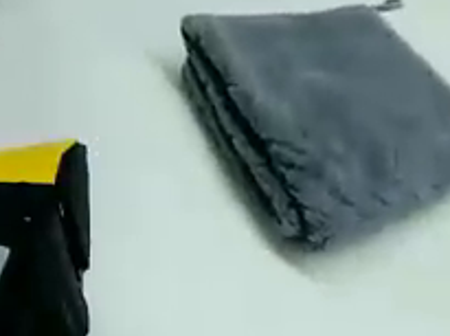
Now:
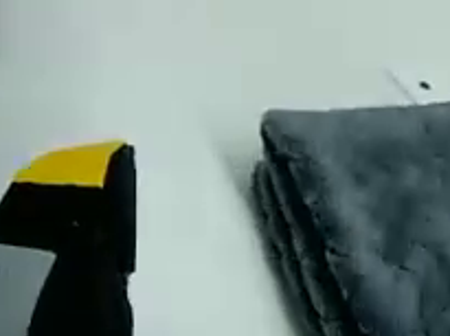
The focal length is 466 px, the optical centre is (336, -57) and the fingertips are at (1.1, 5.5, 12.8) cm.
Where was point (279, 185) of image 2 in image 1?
[196, 59]
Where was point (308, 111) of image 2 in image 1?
[215, 15]
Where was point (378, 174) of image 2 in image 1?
[264, 43]
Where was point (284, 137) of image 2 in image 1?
[196, 28]
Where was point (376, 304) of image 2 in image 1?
[265, 113]
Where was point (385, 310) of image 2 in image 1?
[272, 118]
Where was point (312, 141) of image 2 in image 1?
[215, 26]
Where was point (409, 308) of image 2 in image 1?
[290, 118]
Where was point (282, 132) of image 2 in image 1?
[194, 26]
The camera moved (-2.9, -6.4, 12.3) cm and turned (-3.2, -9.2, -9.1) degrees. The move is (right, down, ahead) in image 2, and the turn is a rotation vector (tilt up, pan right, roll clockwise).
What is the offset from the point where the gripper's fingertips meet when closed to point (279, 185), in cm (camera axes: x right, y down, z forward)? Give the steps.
In image 1: (196, 59)
Lens distortion: too large to triangulate
Estimated depth ≈ 19.9 cm
Right of the camera ≈ -2.7 cm
Down from the camera ≈ 11.5 cm
Offset = (right, down, depth) − fingertips = (-2.7, 11.5, 19.9) − (1.1, 5.5, 12.8) = (-3.8, 6.0, 7.1) cm
Is that point where the fingertips would close? no
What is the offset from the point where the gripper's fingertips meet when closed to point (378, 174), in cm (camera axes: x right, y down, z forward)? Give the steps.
In image 1: (264, 43)
Lens distortion: too large to triangulate
Estimated depth ≈ 20.4 cm
Right of the camera ≈ 2.0 cm
Down from the camera ≈ 11.2 cm
Offset = (right, down, depth) − fingertips = (2.0, 11.2, 20.4) − (1.1, 5.5, 12.8) = (0.9, 5.7, 7.6) cm
Is that point where the fingertips would close? no
